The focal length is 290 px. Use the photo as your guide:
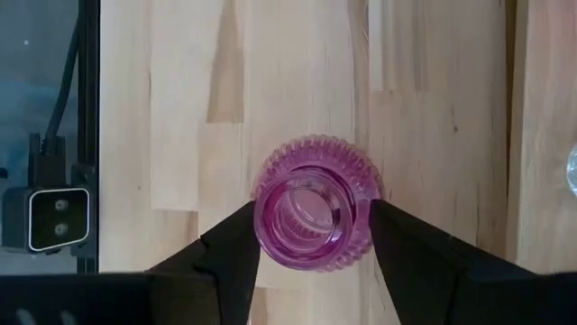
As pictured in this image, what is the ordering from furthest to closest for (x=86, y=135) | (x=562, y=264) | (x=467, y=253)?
(x=86, y=135)
(x=562, y=264)
(x=467, y=253)

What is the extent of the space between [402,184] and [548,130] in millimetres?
83

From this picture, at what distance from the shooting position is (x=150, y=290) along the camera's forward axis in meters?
0.035

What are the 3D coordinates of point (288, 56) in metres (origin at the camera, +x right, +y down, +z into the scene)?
(-0.004, -0.079, 0.218)

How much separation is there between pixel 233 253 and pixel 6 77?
33.9 cm

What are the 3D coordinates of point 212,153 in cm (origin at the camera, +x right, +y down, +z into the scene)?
(-6.4, -0.7, 23.0)

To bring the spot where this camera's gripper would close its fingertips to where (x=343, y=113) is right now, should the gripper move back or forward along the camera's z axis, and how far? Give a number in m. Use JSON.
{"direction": "forward", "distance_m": 0.101}

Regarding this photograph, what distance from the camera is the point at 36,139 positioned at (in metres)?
0.218

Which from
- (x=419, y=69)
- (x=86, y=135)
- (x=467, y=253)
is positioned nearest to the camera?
(x=467, y=253)

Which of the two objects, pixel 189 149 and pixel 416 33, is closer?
pixel 416 33

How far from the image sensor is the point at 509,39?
0.188 meters

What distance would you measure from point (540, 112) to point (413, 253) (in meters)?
0.127

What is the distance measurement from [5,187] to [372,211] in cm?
27.0

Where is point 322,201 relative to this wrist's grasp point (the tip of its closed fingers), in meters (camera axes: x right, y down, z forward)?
(0.001, -0.003, 0.007)

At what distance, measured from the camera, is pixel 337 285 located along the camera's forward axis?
21.1 centimetres

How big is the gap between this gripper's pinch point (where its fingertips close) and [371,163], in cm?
10.8

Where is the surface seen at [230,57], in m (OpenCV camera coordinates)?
(-0.049, -0.082, 0.227)

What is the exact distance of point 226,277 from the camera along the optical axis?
0.201 ft

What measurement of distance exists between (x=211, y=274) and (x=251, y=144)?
17.1 centimetres

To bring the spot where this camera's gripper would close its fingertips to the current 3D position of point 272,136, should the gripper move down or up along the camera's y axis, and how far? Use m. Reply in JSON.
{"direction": "up", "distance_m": 0.038}

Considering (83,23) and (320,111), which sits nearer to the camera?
(320,111)

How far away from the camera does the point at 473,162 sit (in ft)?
0.633

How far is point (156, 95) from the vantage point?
9.46 inches

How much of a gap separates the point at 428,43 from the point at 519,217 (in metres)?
0.122

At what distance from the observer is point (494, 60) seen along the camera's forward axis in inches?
7.49

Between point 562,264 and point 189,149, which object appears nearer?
point 562,264

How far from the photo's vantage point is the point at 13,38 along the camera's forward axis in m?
0.269
